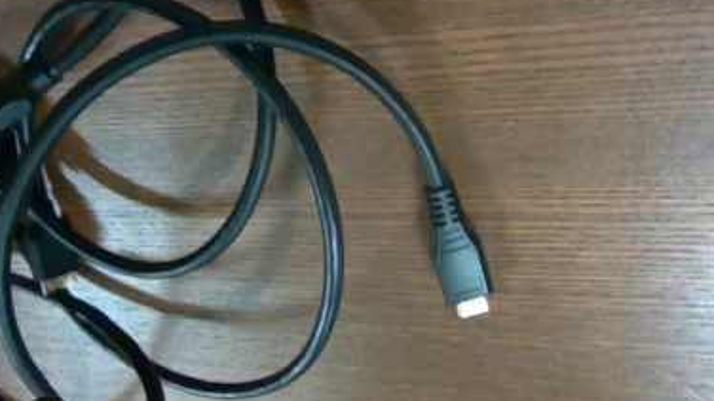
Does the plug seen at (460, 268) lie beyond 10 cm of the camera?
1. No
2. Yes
2
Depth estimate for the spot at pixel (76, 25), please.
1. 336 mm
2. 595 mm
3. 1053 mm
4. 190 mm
4
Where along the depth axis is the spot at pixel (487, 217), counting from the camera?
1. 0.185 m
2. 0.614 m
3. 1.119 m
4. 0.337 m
1
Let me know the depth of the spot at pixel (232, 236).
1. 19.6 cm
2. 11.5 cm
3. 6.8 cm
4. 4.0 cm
1
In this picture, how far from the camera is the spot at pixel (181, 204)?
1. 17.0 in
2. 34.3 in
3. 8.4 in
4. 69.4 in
3
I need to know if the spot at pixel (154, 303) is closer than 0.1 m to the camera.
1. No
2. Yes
1
